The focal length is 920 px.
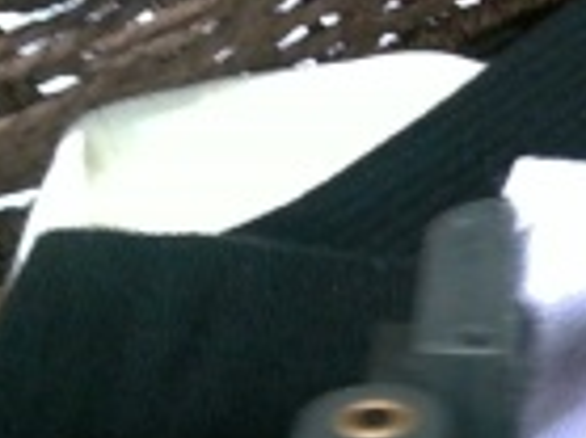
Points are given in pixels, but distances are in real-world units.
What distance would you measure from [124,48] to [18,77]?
16 mm

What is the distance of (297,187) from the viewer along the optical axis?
0.16 m

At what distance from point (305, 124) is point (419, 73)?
0.02m

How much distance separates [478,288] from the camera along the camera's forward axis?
84 mm

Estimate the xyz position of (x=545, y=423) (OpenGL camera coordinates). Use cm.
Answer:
(2.8, -2.2, -9.7)

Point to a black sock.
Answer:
(153, 368)

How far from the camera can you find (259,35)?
0.16 meters

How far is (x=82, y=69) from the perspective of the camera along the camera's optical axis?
155mm

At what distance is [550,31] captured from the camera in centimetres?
16.2

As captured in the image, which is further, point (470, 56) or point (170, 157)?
point (470, 56)

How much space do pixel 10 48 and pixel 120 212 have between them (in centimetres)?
3.1

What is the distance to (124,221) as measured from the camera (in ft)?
0.53

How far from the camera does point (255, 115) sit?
167mm

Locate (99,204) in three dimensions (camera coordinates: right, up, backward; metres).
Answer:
(-0.031, 0.002, -0.160)

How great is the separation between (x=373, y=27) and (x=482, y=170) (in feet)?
0.13

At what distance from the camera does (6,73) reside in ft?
0.50
